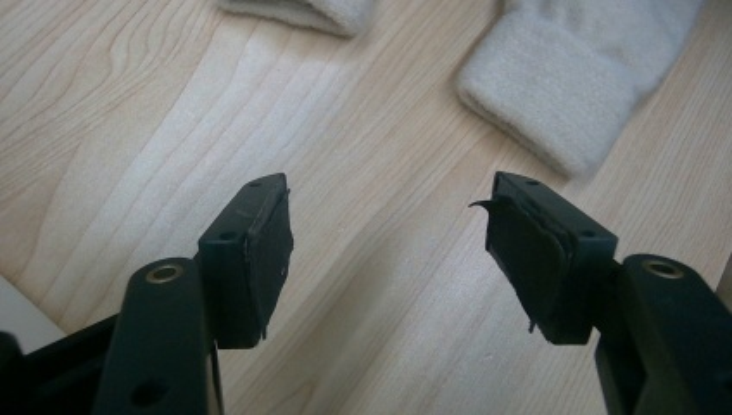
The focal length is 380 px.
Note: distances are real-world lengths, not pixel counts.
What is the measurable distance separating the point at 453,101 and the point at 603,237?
120mm

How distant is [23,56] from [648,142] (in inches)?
11.48

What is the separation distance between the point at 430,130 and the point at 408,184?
0.029m

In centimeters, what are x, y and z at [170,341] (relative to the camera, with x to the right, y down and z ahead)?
(-3.0, 2.1, 5.7)

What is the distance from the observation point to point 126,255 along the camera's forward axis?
14.3 centimetres

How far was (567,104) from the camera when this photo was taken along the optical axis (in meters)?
0.164

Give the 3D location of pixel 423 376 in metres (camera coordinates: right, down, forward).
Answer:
(0.023, 0.065, 0.144)

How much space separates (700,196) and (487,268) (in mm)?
118

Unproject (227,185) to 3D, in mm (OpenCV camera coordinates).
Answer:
(-57, -9, 155)

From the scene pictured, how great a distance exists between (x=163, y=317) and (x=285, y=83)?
0.434 feet

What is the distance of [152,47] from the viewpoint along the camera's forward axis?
0.168 metres

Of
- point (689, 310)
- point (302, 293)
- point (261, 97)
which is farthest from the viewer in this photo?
point (261, 97)

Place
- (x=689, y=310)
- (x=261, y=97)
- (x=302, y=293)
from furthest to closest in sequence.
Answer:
(x=261, y=97)
(x=302, y=293)
(x=689, y=310)

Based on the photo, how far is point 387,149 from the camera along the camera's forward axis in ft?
0.550

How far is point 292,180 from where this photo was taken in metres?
0.159

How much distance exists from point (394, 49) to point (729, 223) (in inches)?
7.17

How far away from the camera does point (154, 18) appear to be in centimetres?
17.2

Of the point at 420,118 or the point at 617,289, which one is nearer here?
the point at 617,289

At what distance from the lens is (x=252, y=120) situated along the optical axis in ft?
0.538

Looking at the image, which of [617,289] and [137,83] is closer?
[617,289]

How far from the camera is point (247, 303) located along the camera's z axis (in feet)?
0.251

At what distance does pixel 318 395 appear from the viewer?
0.452 ft

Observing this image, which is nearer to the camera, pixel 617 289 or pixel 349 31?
pixel 617 289
